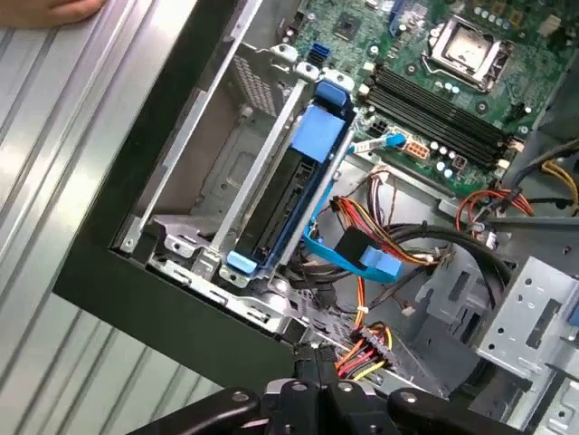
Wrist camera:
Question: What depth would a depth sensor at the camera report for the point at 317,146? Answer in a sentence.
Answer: That's 197 millimeters.

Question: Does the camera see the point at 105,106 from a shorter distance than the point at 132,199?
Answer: no

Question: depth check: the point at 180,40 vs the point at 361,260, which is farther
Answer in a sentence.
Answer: The point at 180,40 lies farther out.

